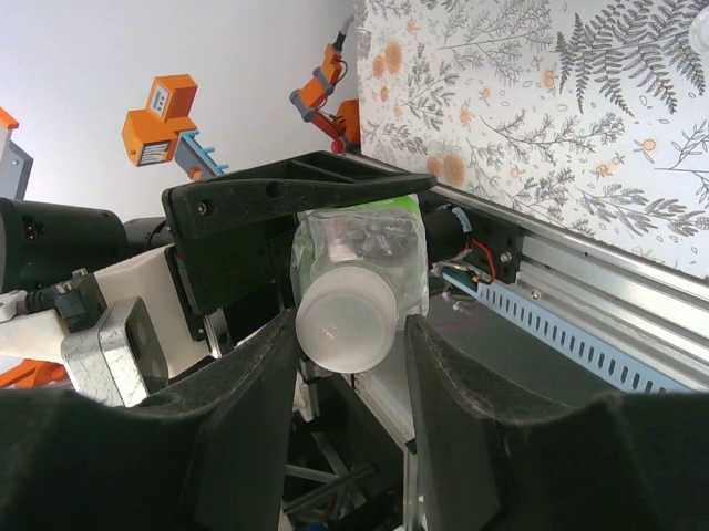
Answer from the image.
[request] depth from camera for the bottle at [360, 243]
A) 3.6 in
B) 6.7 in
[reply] B) 6.7 in
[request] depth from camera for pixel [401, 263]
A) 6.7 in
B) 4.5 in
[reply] A) 6.7 in
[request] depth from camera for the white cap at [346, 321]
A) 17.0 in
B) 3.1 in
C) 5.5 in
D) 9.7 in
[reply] C) 5.5 in
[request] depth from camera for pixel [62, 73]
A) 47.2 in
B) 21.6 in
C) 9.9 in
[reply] B) 21.6 in
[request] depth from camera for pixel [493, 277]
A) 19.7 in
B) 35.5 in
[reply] A) 19.7 in
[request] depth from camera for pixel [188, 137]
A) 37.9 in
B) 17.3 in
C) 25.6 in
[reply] C) 25.6 in
